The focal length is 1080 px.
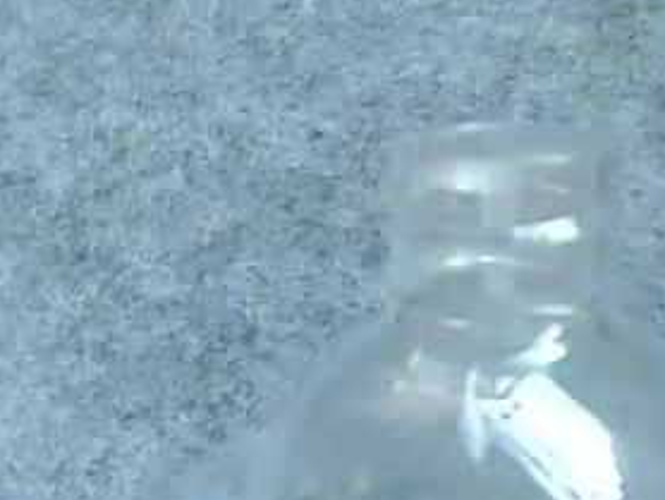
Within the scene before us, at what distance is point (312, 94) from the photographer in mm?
250

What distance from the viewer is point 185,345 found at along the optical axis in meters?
0.23

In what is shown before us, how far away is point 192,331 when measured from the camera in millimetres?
235

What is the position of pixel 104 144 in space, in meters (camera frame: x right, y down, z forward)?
(-0.054, -0.025, 0.264)

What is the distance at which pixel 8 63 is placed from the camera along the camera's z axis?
0.28 m

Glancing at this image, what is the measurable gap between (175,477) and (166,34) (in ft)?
0.36

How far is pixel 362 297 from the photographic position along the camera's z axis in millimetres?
225

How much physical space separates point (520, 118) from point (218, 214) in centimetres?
7.0

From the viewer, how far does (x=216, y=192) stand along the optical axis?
0.813 ft

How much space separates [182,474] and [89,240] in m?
0.06

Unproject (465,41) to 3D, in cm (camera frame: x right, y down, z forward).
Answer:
(2.9, -4.5, 24.2)

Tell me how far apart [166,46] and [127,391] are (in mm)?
87

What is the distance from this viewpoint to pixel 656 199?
0.697 ft

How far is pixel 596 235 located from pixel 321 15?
8.8 cm

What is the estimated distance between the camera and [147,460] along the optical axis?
22.7 centimetres

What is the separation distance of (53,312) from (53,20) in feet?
0.26

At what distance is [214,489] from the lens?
0.718ft

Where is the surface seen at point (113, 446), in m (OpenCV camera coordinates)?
(-0.047, 0.042, 0.231)

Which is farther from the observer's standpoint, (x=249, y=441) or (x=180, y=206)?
(x=180, y=206)
